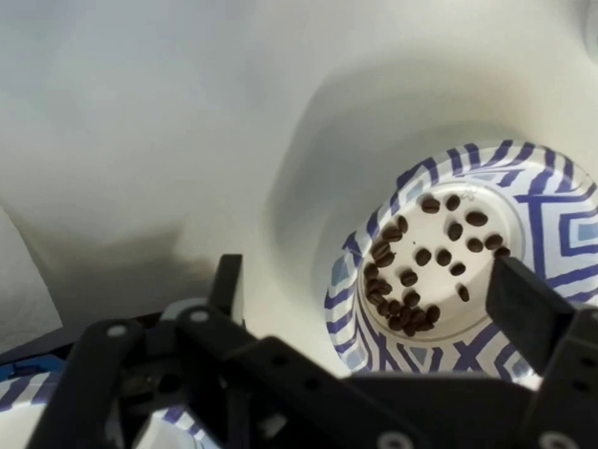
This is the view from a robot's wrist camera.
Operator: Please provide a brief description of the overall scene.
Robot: A black robotic gripper is positioned above a pale surface, near a patterned bowl holding a scattering of small dark brown beans. Part of another bowl with a similar patterned rim is visible at the lower left, partly hidden by the gripper.
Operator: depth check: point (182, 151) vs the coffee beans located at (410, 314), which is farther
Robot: the coffee beans located at (410, 314)
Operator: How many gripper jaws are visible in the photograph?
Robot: There are two gripper jaws visible.
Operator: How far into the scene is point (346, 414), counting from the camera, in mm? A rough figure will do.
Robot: 75 millimetres
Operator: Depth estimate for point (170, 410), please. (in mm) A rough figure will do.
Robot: 172 millimetres
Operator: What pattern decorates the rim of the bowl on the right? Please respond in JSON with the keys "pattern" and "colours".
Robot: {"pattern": "geometric lines and stripes", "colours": ["blue", "white"]}
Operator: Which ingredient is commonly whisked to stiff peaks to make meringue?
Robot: Egg whites
